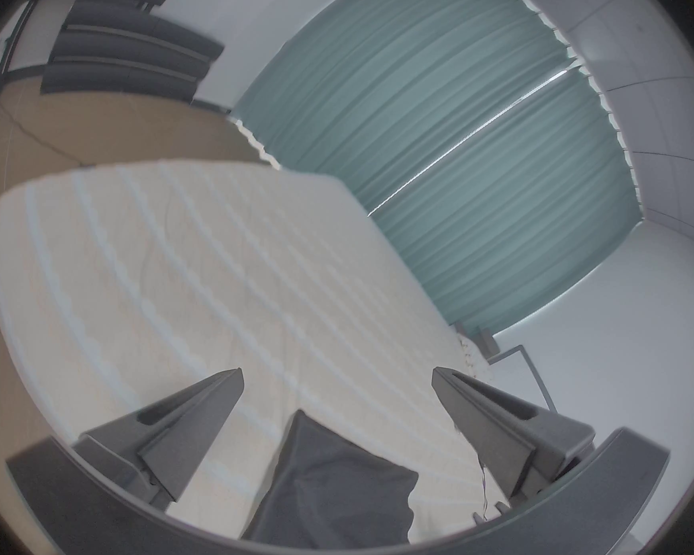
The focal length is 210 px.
* **camera proximity pixel (x=358, y=229) vs pixel (x=374, y=349):** Pixel (x=374, y=349)
* **farther target (pixel (x=352, y=330), pixel (x=369, y=107)):** Pixel (x=369, y=107)
* **lens-to-pixel (x=449, y=329) distance:** 1.46 metres
* **pixel (x=468, y=300) camera range:** 1.74 metres
* **pixel (x=457, y=276) depth (from camera):** 1.68 metres
